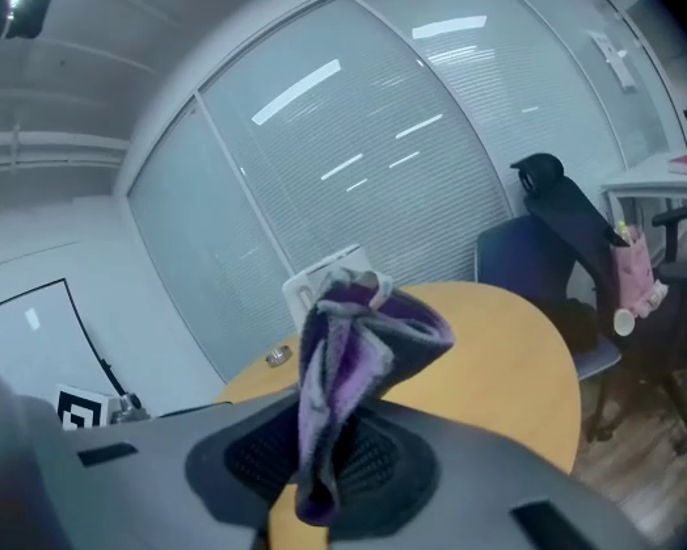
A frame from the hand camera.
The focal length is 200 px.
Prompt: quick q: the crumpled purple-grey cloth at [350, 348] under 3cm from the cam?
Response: no

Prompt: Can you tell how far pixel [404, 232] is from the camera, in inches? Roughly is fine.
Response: Roughly 35in.

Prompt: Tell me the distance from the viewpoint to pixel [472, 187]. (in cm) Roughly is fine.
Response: About 79cm.

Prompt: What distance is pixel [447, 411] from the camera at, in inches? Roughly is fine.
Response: 10in, roughly.

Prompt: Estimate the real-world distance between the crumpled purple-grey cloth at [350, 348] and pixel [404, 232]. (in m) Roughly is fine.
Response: It's about 0.89m.

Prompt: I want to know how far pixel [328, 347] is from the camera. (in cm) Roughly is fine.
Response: It's roughly 7cm from the lens.

